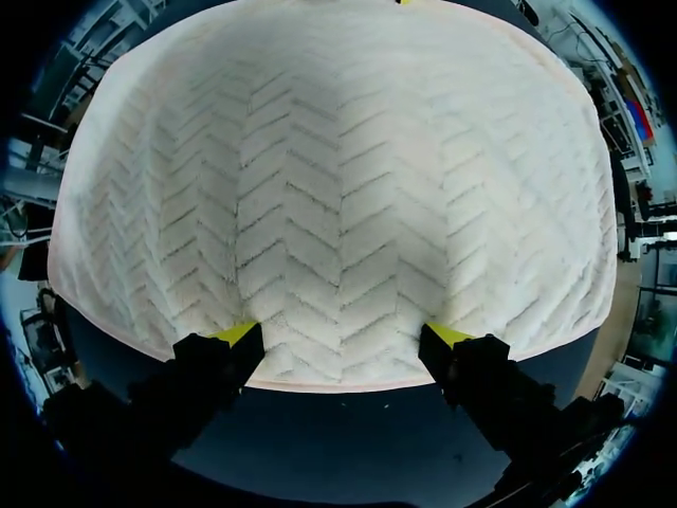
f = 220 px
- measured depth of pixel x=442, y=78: 0.104 metres
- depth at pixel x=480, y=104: 0.104 metres
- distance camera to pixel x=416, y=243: 0.103 metres
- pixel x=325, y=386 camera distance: 0.102 metres
